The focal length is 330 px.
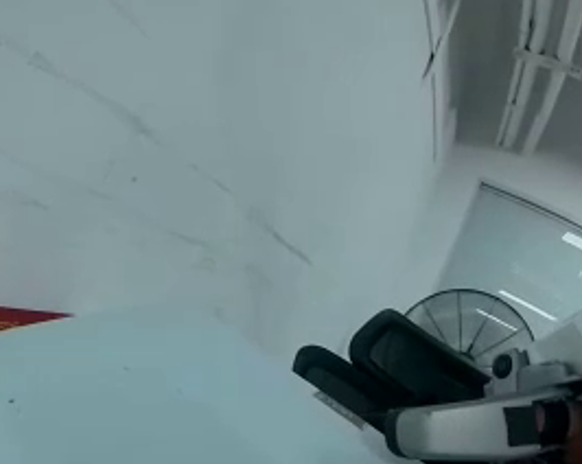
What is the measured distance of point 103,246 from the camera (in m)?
0.399

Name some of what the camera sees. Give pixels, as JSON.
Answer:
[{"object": "thin cover sheet", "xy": [95, 427]}]

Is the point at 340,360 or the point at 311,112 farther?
the point at 311,112

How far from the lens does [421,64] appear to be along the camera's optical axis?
1.358 m

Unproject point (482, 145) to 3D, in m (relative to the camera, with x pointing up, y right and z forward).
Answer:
(0.711, 1.476, 2.578)

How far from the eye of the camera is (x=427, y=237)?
2.506 meters

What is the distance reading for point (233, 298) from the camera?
0.720 meters

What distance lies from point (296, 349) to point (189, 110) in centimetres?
99.7

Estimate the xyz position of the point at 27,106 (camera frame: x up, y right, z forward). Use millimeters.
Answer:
(147, -253, 275)

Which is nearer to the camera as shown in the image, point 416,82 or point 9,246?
point 9,246

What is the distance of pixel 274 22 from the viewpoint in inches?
22.20

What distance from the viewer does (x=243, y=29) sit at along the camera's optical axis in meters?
0.510

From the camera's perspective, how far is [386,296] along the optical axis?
8.032 ft

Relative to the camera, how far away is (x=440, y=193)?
2559 millimetres

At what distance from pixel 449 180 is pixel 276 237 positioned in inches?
86.26

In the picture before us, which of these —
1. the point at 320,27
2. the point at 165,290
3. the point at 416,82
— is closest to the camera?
the point at 165,290

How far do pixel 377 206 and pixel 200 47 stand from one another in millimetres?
1113

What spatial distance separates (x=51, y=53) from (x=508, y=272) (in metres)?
2.772
